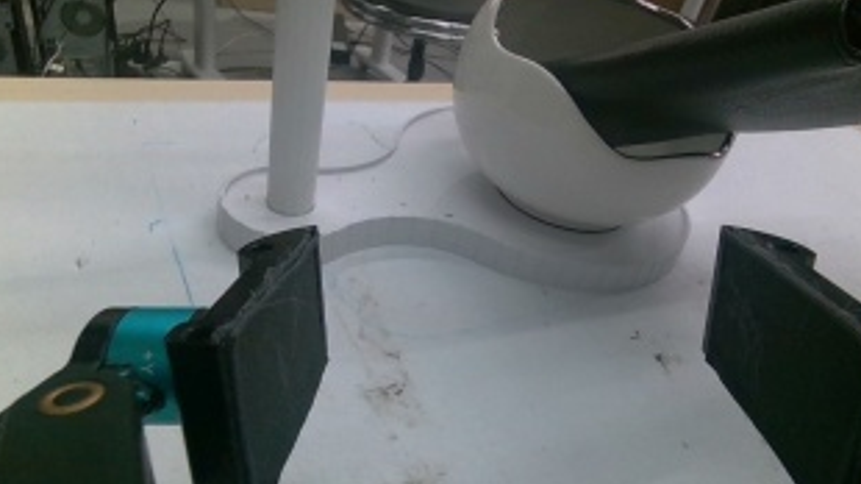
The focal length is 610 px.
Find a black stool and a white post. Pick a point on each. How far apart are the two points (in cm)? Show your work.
Black stool: at (418, 4), depth ≈ 106.9 cm
White post: at (290, 165), depth ≈ 24.3 cm
Gap in the image plane ≈ 41.8 cm
Depth gap = 106.9 - 24.3 = 82.6 cm
Straight-line distance = √(gap in the image plane² + depth gap²) = √(41.8² + 82.6²) = 92.6 cm
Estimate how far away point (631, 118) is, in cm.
23.4
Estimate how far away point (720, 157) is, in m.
0.265
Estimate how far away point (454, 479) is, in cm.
18.8
